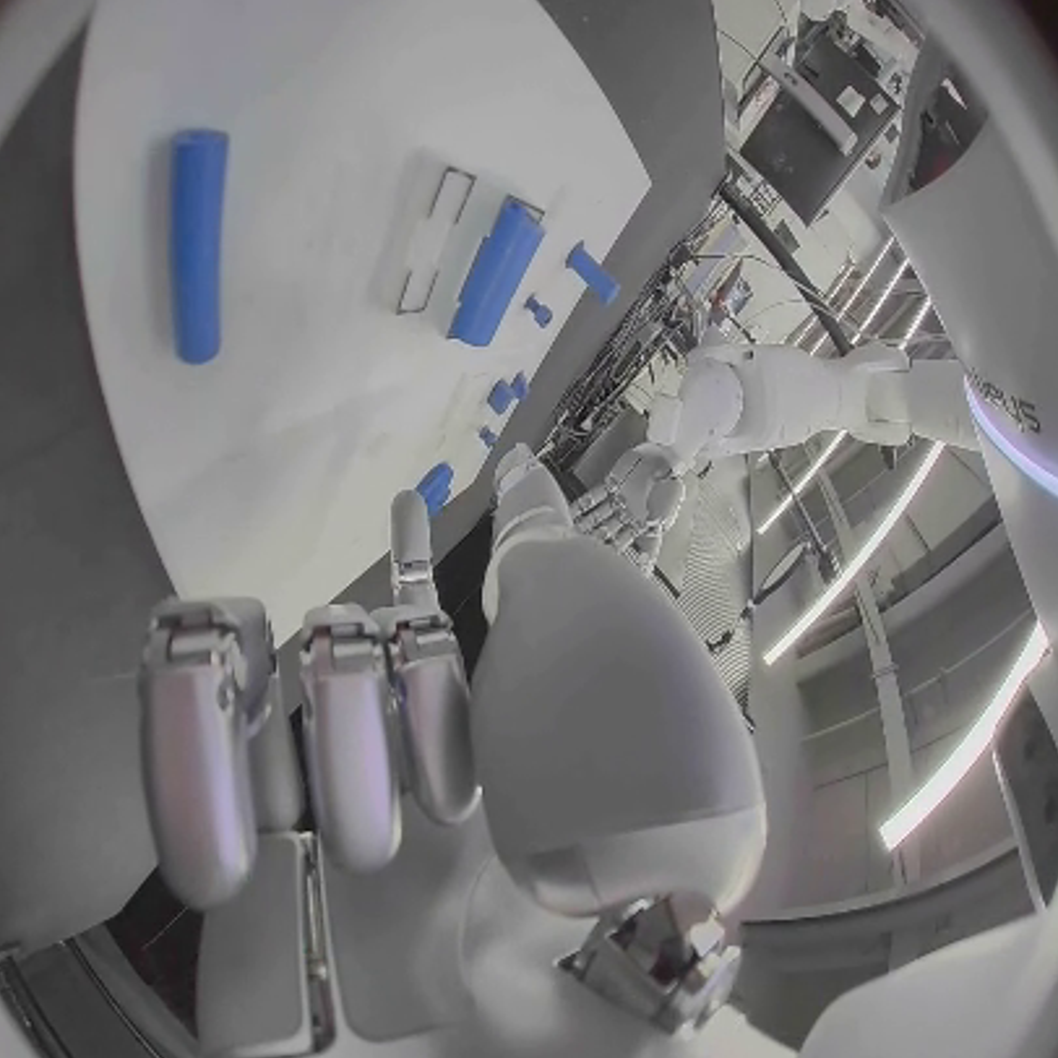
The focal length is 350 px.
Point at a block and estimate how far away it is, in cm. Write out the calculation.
Position in the image: (501, 267)
Edge pixels: (462, 340), (528, 208)
Size in pixels = √((528 − 462)² + (340 − 208)²) = 148 px
Physical size ≈ 6.4 cm
Distance = focal length × physical size ÷ size in pixels = 350 × 6.4 ÷ 148 = 15.1 cm
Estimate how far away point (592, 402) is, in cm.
79.5
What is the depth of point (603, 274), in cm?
21.8
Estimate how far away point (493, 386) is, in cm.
31.6
